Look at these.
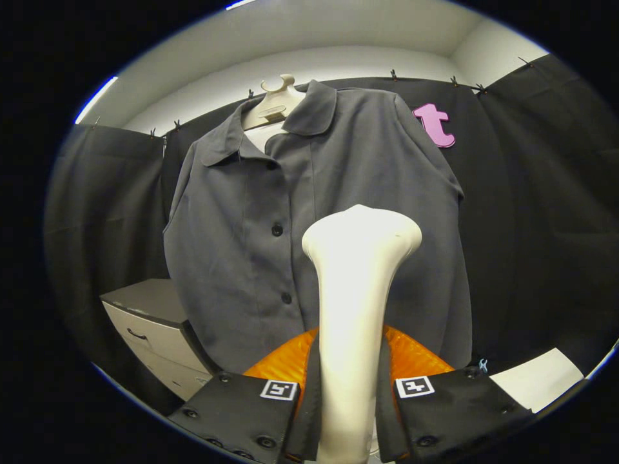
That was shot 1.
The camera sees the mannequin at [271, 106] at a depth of 347 millimeters.
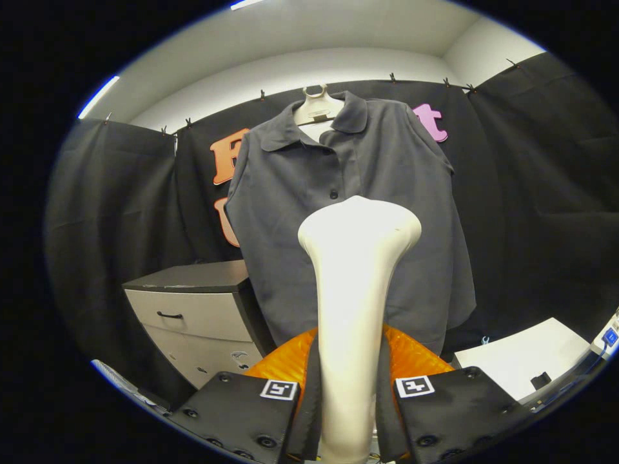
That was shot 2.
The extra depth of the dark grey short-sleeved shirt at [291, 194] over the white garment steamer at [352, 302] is 328 millimeters.
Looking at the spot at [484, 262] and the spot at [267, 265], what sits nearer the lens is the spot at [267, 265].
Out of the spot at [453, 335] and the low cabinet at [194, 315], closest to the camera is the low cabinet at [194, 315].
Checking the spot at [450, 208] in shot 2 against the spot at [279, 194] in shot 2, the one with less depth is the spot at [450, 208] in shot 2.
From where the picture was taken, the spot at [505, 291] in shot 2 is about 797 millimeters away.
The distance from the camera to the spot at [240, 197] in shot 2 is 451 millimeters.
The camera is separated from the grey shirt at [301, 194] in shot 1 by 296 millimeters.
